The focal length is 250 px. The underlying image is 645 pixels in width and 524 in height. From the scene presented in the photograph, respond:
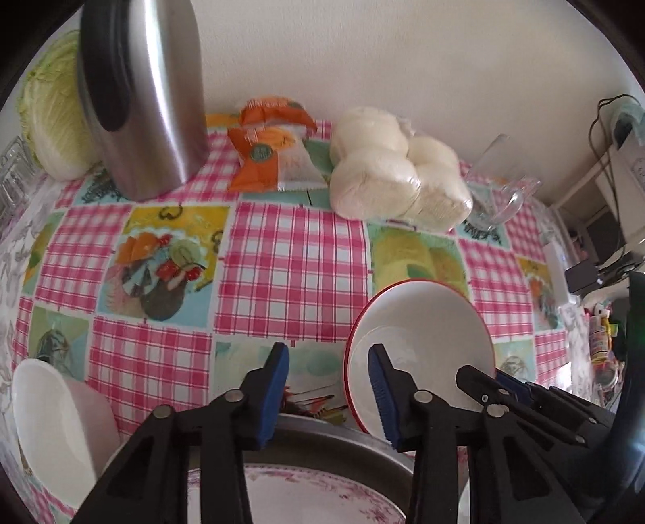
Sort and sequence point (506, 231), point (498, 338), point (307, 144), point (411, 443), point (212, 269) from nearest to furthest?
point (411, 443)
point (212, 269)
point (498, 338)
point (307, 144)
point (506, 231)

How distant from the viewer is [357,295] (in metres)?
0.205

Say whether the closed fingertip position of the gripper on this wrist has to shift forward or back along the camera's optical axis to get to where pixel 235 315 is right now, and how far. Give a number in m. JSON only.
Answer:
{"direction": "forward", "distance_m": 0.047}

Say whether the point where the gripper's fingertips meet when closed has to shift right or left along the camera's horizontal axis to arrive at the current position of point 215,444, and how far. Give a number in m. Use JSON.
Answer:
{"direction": "left", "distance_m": 0.031}

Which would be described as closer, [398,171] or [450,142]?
[398,171]

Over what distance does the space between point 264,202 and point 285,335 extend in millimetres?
125

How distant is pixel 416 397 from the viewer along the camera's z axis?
76mm

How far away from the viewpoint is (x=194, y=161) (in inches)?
8.25

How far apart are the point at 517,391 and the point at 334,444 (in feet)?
0.422

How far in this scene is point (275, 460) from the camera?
10.1 centimetres

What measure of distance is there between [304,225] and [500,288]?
23.9cm

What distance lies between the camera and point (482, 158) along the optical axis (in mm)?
227

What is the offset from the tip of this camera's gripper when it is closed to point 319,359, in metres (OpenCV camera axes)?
(-0.006, 0.022, 0.050)

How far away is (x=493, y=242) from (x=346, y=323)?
9.77 inches

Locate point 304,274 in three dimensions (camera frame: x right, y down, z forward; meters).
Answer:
(-0.018, -0.007, 0.201)

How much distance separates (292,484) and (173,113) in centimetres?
29.3

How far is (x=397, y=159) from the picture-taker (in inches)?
7.10

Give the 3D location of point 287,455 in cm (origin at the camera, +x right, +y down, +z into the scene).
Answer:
(-2.0, 8.8, 10.4)

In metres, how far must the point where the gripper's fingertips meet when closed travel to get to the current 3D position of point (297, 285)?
0.078

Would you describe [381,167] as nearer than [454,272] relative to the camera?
Yes

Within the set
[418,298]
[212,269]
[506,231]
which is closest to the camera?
[418,298]

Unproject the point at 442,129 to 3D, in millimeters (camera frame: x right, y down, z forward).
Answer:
(199, -265, 330)

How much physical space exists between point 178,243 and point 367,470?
0.222 metres

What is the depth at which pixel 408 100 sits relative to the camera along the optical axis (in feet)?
0.946

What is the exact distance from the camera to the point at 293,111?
0.760 feet

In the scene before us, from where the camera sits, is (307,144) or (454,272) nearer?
(454,272)

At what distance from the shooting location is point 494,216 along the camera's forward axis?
21.9 cm
